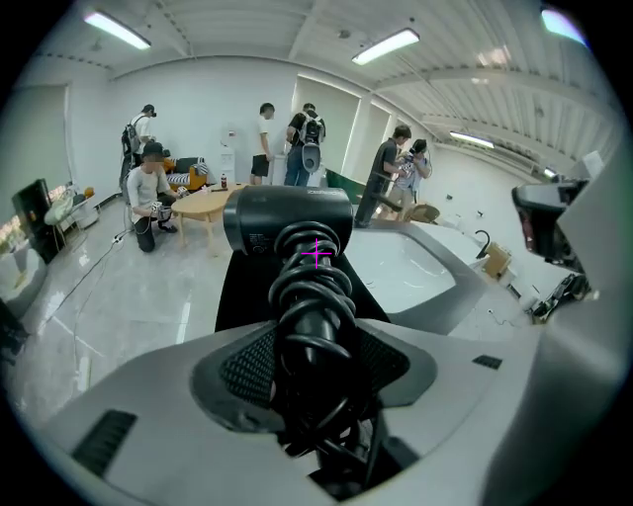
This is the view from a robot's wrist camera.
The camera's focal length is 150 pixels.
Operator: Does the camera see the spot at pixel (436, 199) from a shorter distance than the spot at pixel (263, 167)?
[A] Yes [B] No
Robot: [B]
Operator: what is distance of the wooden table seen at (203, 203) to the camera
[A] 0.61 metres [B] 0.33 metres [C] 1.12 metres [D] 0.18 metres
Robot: [C]
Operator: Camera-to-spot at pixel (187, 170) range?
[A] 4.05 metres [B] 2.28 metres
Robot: [B]
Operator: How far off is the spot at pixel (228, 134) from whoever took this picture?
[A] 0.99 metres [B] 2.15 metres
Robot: [B]
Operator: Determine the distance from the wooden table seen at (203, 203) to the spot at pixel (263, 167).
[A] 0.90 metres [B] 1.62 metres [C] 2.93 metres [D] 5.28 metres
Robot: [B]
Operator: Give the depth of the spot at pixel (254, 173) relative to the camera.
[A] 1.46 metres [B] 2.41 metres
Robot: [B]
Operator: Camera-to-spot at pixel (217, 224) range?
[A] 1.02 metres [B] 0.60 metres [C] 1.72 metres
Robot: [C]
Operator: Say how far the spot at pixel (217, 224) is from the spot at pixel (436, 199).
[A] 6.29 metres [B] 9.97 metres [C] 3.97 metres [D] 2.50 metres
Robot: [A]
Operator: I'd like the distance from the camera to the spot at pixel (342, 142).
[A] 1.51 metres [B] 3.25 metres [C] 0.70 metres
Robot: [B]
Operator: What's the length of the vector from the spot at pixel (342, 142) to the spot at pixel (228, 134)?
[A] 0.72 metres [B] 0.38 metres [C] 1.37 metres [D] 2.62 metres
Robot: [D]
